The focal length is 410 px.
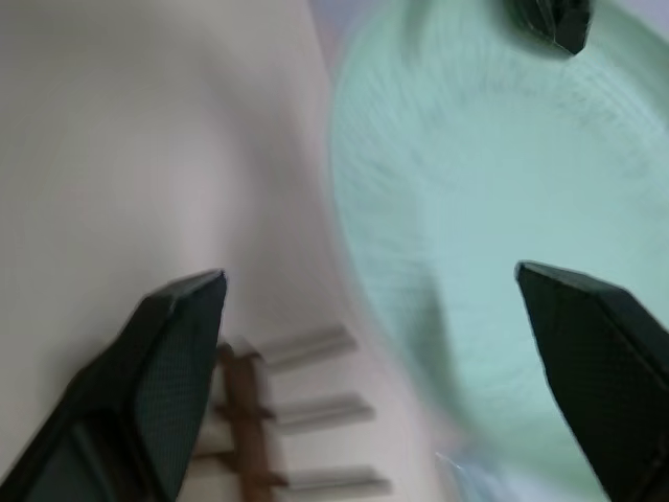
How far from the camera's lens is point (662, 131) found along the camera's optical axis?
0.615ft

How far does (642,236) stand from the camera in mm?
173

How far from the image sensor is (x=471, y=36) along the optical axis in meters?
0.170

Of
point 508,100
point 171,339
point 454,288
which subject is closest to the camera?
point 171,339

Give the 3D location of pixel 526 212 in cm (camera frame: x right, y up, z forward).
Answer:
(7.5, 1.4, 15.6)

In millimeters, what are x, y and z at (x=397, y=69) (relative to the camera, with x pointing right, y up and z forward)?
(26, 68, 154)

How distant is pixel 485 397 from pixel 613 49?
179 millimetres

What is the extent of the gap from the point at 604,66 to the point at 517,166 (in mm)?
79

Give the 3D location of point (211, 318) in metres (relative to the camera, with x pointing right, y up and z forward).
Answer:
(-0.026, -0.015, 0.091)

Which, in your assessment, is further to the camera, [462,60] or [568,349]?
[462,60]

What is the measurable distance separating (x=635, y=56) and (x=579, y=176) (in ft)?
0.234

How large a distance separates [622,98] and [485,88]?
0.073 m

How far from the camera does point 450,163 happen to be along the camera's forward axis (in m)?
0.151

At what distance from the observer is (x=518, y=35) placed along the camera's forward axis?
18.0 cm

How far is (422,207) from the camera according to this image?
0.457 ft

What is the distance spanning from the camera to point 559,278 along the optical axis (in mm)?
85

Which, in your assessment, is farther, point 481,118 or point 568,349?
point 481,118

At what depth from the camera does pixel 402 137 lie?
5.83 inches

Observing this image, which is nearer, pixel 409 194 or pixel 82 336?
pixel 409 194

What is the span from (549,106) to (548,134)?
0.56 inches

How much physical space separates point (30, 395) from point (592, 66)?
29.4cm

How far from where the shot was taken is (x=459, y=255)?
5.30 inches

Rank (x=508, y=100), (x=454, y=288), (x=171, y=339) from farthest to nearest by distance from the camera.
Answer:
(x=508, y=100), (x=454, y=288), (x=171, y=339)
